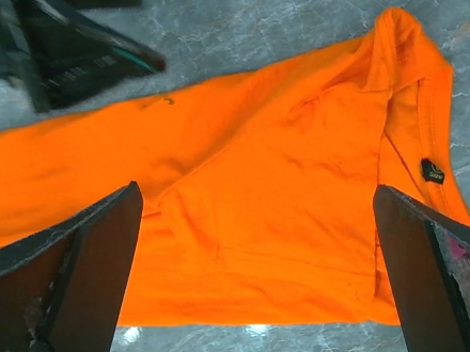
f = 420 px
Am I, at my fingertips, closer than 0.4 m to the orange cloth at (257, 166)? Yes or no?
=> Yes.
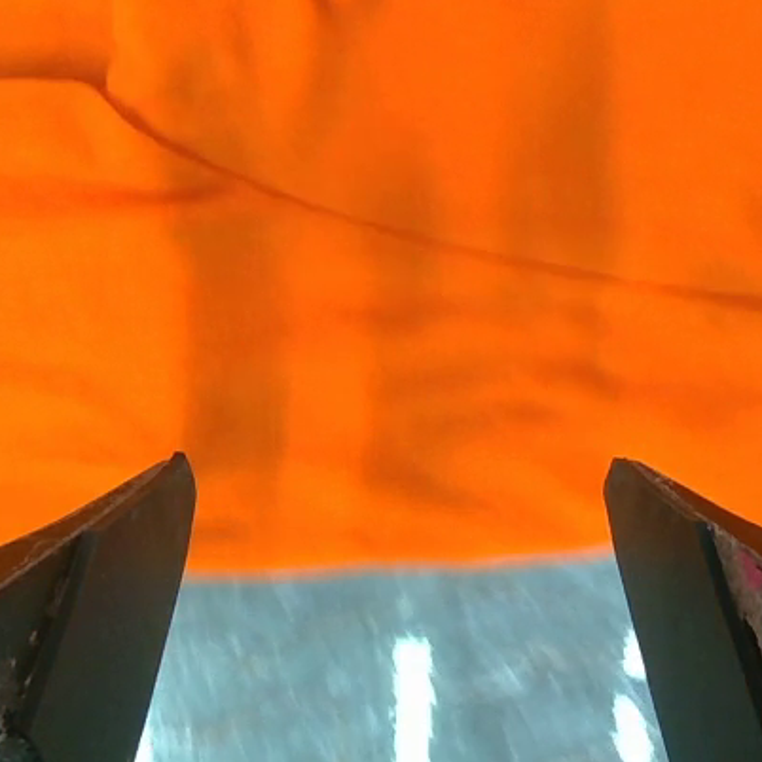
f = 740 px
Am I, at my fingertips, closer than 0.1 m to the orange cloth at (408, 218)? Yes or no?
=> Yes.
